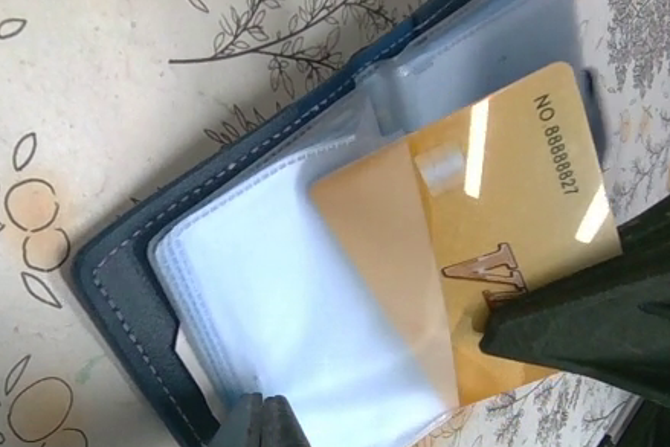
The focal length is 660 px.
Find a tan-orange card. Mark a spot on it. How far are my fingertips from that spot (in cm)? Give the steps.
Where the fingertips would meet: pixel (262, 404), depth: about 14.9 cm
Tan-orange card: pixel (469, 218), depth: about 14.0 cm
Ahead = object depth - fingertip depth = 14.0 - 14.9 = -0.9 cm
Right of the fingertips: about 4.4 cm
Down from the fingertips: about -4.1 cm
Straight-line distance = sqrt(ahead^2 + right^2 + down^2) = sqrt((-0.9)^2 + 4.4^2 + (-4.1)^2) = 6.1 cm
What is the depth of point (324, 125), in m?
0.14
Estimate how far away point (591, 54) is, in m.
0.27
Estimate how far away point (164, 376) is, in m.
0.13
